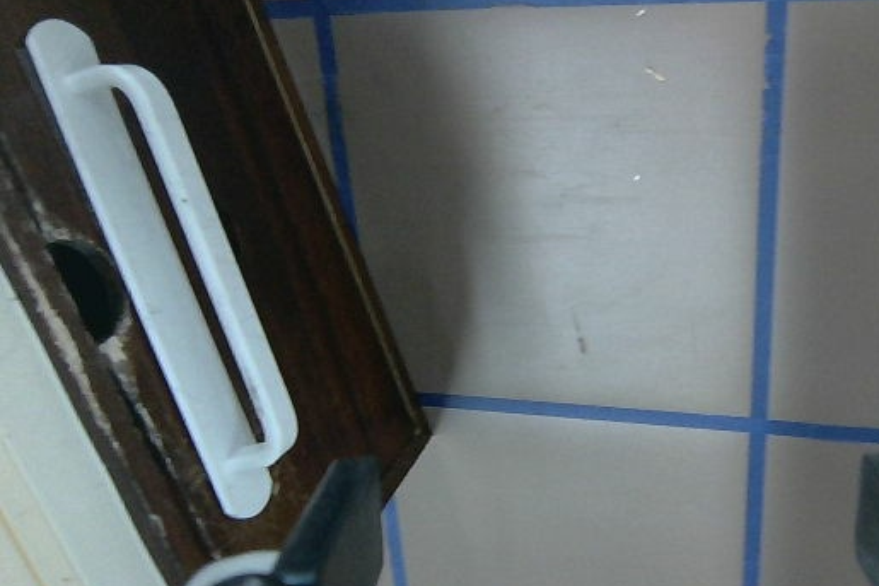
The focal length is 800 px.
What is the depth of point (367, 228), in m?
0.46
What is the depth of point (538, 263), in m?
0.45
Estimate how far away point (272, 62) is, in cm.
42.5
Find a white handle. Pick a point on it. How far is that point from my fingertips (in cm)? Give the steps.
Where the fingertips would meet: pixel (617, 473), depth ≈ 15.9 cm
White handle: pixel (77, 84), depth ≈ 28.6 cm
Forward = object depth - fingertip depth = 28.6 - 15.9 = 12.7 cm
Right of the fingertips ≈ -18.5 cm
Down from the fingertips ≈ -10.9 cm
Straight-line distance = sqrt(forward^2 + right^2 + down^2) = sqrt(12.7^2 + (-18.5)^2 + (-10.9)^2) = 24.9 cm
